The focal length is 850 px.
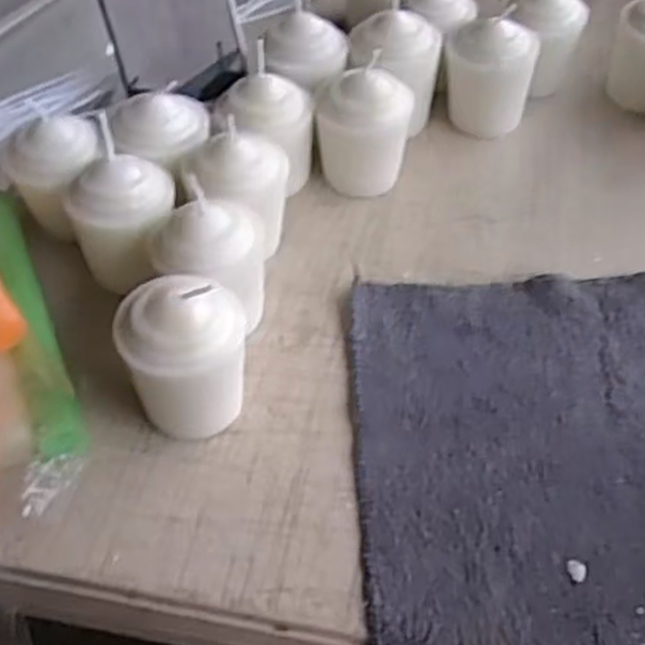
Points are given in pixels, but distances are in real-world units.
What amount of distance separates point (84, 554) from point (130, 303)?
112 mm

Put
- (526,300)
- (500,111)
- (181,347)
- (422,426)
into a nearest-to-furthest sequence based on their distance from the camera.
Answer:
(181,347), (422,426), (526,300), (500,111)

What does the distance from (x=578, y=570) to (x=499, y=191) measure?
0.836 ft

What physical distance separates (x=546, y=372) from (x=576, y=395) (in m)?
0.02

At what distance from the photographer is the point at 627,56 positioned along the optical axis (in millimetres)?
561

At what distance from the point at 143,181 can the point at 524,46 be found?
0.26 m

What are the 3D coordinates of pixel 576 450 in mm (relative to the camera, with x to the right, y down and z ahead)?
(121, 61, 405)

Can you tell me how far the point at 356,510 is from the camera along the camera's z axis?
38.7cm

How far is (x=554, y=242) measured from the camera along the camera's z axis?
505 millimetres

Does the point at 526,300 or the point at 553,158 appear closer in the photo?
the point at 526,300

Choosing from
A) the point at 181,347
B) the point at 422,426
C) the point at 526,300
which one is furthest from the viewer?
the point at 526,300

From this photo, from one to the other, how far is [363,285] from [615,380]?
142mm

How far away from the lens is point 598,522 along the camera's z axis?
380 mm

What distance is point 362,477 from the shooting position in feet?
1.30

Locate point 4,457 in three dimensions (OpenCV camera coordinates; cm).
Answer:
(-14.6, 6.2, 39.4)

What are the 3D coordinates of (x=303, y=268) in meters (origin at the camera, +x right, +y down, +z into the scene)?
(-0.011, -0.031, 0.487)

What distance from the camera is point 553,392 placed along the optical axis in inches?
16.83

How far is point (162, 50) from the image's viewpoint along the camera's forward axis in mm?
507

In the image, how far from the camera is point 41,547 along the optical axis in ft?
1.24

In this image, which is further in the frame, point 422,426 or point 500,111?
point 500,111

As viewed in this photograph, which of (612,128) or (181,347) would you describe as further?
(612,128)

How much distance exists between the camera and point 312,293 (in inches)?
18.74

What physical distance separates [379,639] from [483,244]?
9.60 inches
